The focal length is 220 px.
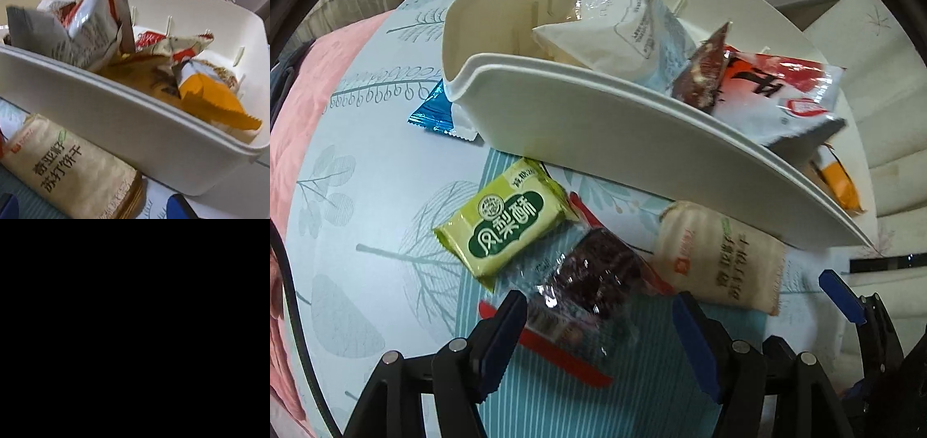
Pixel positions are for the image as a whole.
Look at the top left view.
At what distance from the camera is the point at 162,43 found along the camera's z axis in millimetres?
174

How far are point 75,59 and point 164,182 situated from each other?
0.116 metres

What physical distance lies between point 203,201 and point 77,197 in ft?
0.339

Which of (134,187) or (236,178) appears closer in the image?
(134,187)

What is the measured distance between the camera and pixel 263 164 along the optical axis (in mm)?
199

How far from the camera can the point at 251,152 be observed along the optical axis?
100mm

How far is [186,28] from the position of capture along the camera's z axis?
1.037ft

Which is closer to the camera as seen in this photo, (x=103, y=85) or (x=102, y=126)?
(x=103, y=85)

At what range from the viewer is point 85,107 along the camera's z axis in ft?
0.471

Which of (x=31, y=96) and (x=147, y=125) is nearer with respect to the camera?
(x=147, y=125)

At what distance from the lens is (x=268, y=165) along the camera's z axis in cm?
19.9

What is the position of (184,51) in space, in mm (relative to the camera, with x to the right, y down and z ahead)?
(45, -51, 186)

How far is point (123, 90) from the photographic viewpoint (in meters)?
0.116

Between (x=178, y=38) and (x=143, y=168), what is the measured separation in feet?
0.375

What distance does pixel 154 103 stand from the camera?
11.2 cm

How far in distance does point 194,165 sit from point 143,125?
4.2 cm

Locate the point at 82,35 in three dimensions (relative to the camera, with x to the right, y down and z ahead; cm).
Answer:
(-3.4, -5.2, 14.4)
